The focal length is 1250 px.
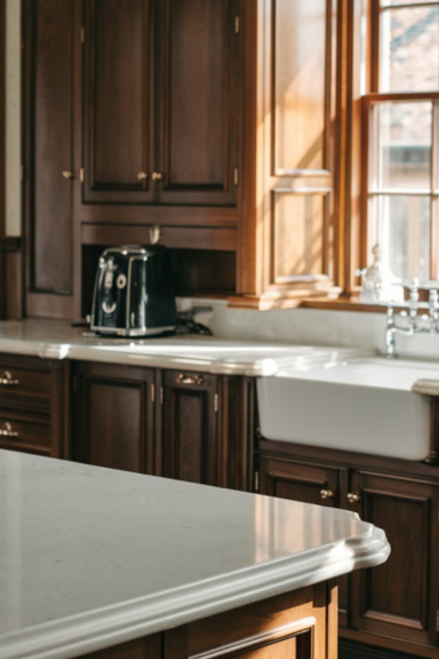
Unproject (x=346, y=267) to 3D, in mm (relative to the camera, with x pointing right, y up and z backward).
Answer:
(462, 226, -4552)

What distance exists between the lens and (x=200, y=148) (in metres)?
4.44

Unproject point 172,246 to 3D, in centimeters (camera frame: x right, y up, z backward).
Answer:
(-17, 31, -461)

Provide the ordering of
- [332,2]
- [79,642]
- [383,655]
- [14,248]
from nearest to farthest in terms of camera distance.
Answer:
[79,642]
[383,655]
[332,2]
[14,248]

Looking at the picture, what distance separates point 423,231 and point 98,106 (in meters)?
1.34

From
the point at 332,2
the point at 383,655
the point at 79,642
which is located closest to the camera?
the point at 79,642

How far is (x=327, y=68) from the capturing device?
174 inches

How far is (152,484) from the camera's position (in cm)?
212

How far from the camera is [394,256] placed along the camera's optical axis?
447 cm

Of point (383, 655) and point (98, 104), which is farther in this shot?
point (98, 104)

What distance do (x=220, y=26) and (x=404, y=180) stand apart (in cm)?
84

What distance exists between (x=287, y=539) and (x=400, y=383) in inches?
85.7

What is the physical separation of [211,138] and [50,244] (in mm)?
1041

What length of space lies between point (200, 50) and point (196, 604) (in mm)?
3196

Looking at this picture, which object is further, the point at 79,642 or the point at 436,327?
the point at 436,327

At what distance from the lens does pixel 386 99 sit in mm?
4439

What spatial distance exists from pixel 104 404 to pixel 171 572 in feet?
9.06

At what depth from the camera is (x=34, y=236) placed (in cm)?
521

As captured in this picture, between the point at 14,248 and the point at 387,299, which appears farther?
the point at 14,248

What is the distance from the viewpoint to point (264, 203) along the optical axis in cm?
423

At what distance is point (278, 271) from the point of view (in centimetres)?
428

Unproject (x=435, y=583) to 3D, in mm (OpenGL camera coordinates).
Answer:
(618, -726, -3546)

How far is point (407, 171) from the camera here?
442cm
